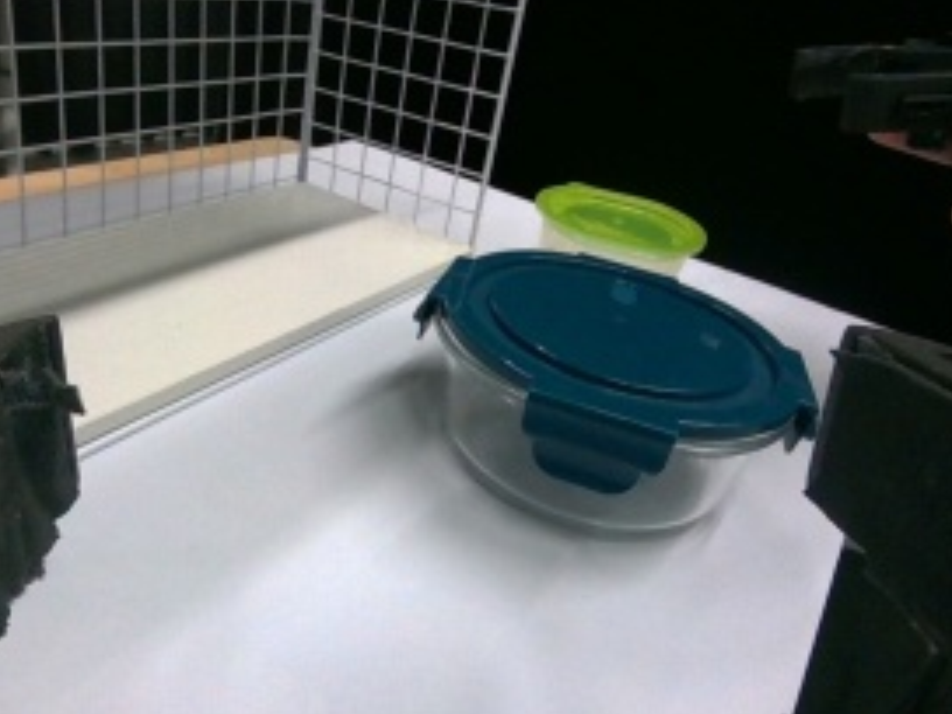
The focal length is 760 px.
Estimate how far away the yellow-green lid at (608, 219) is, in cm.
44.7
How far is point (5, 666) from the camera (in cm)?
21.2
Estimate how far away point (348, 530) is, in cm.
28.2
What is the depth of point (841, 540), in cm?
31.7
